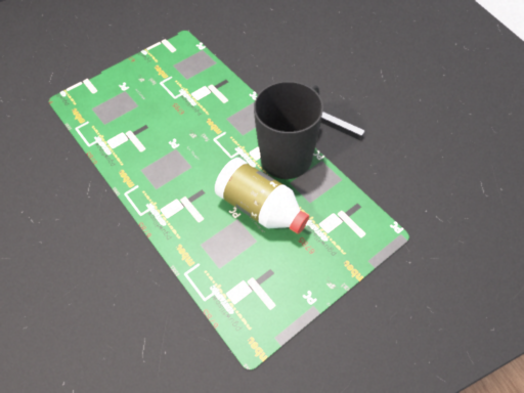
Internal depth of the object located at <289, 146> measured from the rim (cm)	11
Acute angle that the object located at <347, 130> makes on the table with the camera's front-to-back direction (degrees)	55
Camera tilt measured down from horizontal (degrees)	59
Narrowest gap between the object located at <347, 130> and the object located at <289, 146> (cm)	3
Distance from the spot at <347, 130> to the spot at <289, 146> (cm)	16
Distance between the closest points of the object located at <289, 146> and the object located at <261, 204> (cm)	2
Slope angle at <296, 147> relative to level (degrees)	87
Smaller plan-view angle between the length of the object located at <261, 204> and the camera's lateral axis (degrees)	37
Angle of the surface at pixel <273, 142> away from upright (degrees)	2
